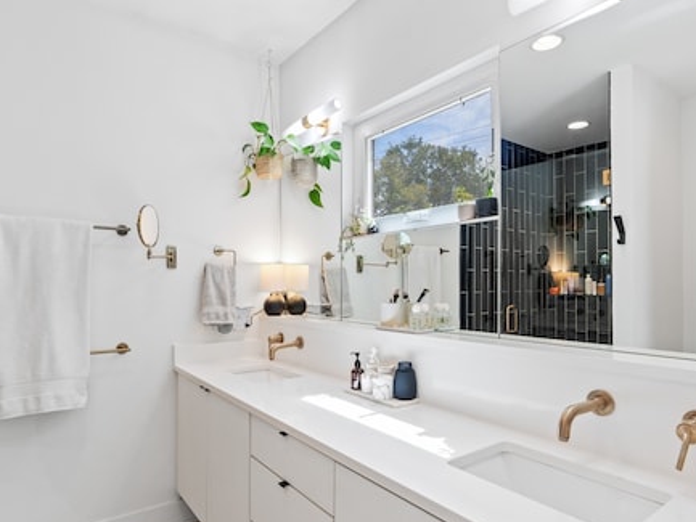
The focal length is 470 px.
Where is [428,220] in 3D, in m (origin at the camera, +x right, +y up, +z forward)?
(0.34, 0.16, 2.03)

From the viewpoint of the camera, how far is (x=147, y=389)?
2.31m

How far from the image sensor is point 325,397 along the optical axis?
1.79 meters

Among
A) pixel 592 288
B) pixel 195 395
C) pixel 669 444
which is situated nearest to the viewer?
pixel 669 444

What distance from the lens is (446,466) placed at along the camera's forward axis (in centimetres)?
112

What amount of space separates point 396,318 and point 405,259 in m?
0.27

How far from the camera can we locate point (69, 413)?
2.09 m

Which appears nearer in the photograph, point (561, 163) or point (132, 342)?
point (561, 163)

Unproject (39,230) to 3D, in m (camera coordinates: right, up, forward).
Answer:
(-1.33, 0.13, 2.01)

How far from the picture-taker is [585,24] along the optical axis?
1.48 meters

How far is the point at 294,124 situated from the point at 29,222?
1418 mm

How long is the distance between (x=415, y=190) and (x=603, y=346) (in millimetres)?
1035

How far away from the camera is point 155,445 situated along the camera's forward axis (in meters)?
2.32

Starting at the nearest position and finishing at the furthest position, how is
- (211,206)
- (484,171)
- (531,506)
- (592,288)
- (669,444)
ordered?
(531,506) → (669,444) → (592,288) → (484,171) → (211,206)

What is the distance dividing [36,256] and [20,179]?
35cm

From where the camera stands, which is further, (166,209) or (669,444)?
(166,209)

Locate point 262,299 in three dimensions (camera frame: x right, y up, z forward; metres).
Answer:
(-0.50, -0.23, 2.74)

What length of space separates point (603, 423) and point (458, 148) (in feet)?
3.75

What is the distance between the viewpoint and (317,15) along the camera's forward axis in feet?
8.04

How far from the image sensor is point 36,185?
82.1 inches

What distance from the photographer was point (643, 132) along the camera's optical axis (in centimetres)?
131

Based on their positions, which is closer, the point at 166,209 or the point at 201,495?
the point at 201,495

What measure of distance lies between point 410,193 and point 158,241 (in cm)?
128
